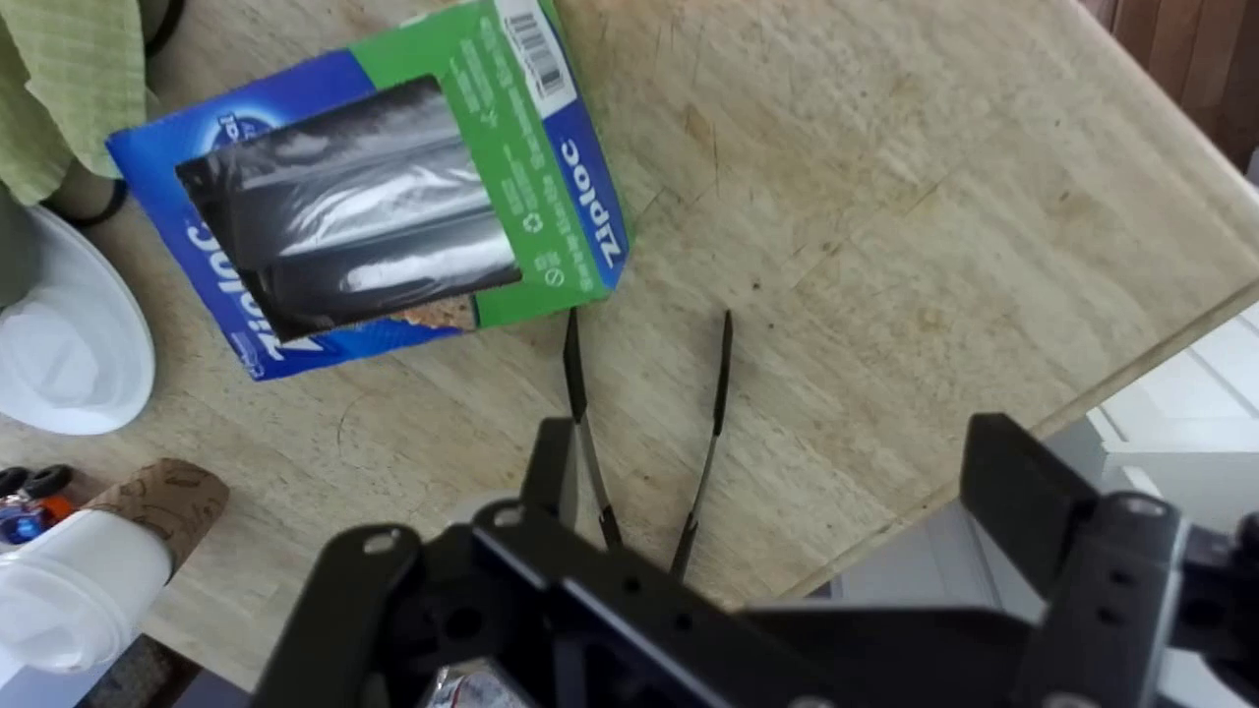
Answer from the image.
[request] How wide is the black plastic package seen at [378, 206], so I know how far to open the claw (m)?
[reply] 0.088 m
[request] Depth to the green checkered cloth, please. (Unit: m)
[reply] 0.336 m
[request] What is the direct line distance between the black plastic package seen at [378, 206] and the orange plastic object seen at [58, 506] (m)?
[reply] 0.418 m
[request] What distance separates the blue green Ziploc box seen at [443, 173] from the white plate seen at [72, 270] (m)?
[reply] 0.286 m
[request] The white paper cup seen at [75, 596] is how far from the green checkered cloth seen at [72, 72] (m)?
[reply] 0.288 m
